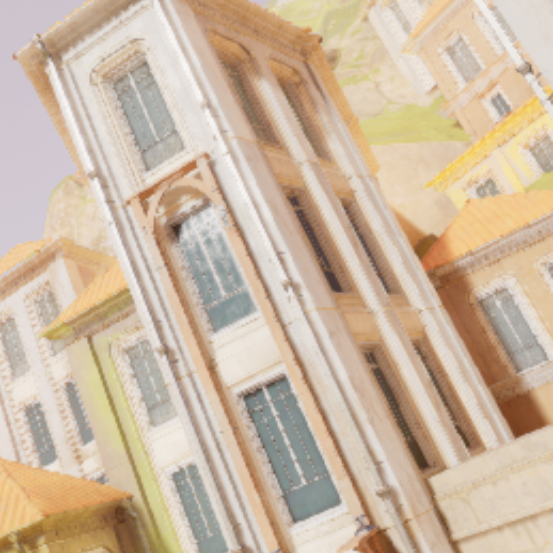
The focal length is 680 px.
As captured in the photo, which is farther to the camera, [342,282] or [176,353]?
[342,282]

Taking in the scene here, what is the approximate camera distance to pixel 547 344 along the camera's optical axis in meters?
21.0

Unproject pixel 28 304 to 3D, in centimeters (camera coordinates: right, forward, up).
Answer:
(-1032, 2745, -117)

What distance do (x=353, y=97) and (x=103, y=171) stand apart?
98.6ft

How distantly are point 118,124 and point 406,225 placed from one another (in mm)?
20244

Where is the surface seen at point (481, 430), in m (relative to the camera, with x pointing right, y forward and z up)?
(4.48, 15.46, -3.44)

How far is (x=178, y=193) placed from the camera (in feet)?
45.8

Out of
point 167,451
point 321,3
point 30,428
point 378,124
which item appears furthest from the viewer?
point 321,3

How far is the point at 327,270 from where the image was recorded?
1467 centimetres

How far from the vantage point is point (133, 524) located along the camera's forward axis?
18.0m

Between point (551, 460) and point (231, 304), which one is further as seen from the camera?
point (231, 304)

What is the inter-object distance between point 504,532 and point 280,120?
992 centimetres

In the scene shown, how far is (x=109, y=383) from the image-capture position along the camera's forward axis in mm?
19387

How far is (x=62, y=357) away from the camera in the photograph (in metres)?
26.5

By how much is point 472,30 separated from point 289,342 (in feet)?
88.0

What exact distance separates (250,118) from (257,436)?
24.3 ft

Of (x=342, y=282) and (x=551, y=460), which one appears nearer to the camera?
(x=551, y=460)

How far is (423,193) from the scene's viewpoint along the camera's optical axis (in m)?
33.2

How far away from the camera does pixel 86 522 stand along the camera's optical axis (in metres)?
16.8

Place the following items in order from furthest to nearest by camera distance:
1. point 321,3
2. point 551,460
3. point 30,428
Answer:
point 321,3, point 30,428, point 551,460

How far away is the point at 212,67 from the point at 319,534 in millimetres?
9514

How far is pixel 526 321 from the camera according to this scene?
850 inches

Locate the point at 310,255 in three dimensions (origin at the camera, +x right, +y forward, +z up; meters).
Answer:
(0.61, 13.53, 0.40)
